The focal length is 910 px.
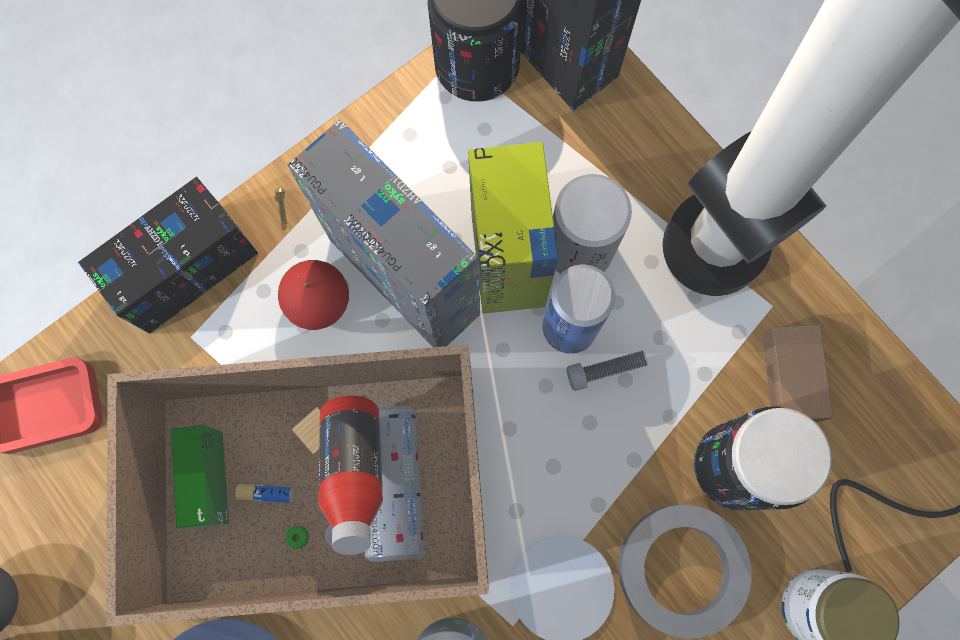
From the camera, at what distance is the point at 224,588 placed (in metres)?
0.829

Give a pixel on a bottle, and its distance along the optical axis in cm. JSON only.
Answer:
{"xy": [350, 470], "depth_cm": 72.5}

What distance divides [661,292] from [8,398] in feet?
2.087

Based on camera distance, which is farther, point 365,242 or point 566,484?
point 566,484

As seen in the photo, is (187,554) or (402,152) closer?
(187,554)

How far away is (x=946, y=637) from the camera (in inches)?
60.56

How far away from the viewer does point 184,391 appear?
0.826 m

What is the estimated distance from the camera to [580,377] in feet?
2.775

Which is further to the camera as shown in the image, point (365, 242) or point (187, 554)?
point (187, 554)

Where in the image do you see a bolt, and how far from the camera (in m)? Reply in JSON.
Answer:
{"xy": [603, 369], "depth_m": 0.854}

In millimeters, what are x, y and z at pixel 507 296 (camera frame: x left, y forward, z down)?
(-25, 825, -21)

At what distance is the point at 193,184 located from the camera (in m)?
0.829

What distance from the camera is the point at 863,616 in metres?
0.730

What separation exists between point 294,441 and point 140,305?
18.7 centimetres

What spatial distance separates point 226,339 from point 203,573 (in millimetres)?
219

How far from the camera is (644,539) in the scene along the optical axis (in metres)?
0.815

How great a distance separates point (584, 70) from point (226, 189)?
1.045 metres

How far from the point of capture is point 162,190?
1721 mm

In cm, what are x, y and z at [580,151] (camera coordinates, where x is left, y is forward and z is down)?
(-10.2, 92.0, -17.1)
